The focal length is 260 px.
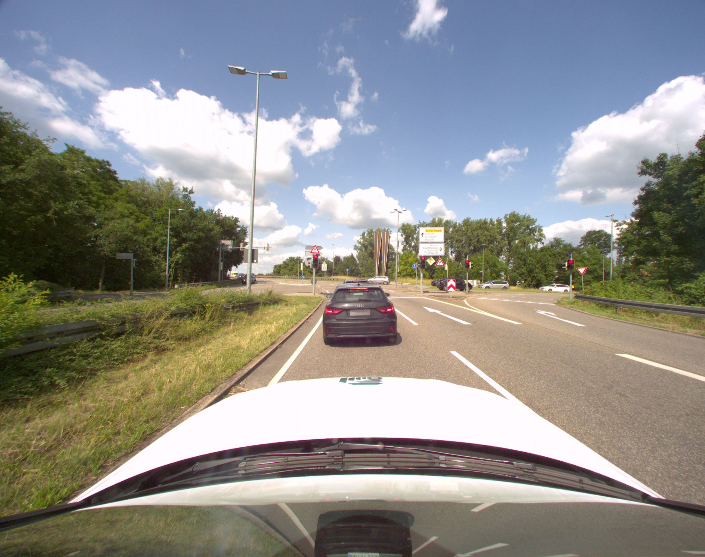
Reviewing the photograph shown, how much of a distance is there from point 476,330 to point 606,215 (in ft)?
103

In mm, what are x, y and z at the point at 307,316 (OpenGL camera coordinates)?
(-1901, -1496, -9993)

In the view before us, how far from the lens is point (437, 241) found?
2339cm

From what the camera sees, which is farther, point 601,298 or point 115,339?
point 601,298

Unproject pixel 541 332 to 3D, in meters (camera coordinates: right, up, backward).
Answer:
(5.04, -1.50, -7.22)

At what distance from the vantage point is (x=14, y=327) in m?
2.97

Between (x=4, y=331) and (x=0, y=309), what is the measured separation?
0.23 meters

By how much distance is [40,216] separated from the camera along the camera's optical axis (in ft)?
46.1

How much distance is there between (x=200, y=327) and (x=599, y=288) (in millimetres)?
20554

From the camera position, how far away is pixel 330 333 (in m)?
5.75

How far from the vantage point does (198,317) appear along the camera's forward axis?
645 centimetres

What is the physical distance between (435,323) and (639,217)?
3172 centimetres

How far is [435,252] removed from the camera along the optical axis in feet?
76.6

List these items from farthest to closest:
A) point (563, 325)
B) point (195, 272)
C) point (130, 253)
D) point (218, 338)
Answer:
point (195, 272) → point (130, 253) → point (563, 325) → point (218, 338)

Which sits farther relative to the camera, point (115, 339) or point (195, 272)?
point (195, 272)

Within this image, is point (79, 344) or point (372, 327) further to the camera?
point (372, 327)

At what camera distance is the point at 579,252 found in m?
76.2

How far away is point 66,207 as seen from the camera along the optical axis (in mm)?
14596

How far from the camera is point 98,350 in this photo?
12.5ft

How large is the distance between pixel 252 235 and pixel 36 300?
26.5ft

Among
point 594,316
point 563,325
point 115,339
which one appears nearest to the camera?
point 115,339

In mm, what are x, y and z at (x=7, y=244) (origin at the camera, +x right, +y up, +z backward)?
(-18362, 1705, -13825)

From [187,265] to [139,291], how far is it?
11963mm
